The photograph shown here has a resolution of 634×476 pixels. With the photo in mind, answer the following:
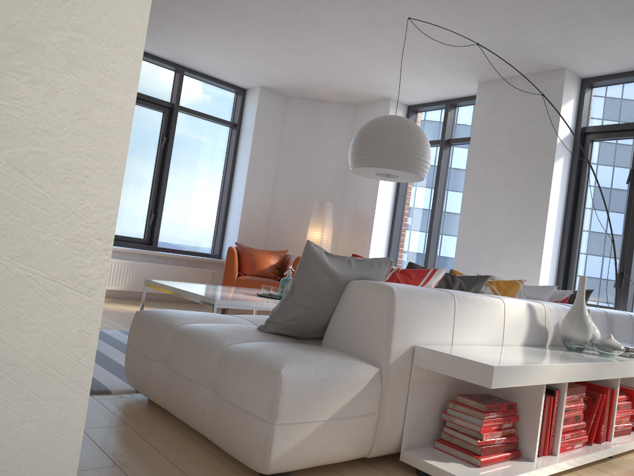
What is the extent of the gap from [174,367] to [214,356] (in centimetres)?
30

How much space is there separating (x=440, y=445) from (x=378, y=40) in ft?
13.8

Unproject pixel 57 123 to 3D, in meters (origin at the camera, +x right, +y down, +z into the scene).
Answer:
(-0.14, -0.06, 0.30)

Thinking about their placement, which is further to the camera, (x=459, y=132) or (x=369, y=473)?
(x=459, y=132)

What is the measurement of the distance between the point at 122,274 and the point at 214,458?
4.79 m

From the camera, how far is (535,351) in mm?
2594

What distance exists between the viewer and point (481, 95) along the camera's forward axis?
6.11 m

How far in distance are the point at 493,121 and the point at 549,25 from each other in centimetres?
145

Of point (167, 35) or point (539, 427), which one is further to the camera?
point (167, 35)

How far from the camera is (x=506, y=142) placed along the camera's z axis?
19.0 feet

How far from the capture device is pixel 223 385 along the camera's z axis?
2.02 metres

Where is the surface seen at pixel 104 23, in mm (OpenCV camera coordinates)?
(-120, -122, 311)

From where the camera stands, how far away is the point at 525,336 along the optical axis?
110 inches

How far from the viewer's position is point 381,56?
578 centimetres

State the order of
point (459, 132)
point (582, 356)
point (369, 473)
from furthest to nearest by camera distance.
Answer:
point (459, 132), point (582, 356), point (369, 473)

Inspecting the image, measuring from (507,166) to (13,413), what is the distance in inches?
233

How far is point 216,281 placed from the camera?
289 inches

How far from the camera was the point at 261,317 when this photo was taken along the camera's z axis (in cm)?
297

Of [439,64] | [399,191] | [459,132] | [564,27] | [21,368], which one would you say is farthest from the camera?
[399,191]

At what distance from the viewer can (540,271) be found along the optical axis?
532cm

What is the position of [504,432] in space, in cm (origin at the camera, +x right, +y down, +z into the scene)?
(77, 80, 226)

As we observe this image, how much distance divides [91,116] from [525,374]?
6.83 feet

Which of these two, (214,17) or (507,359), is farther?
(214,17)
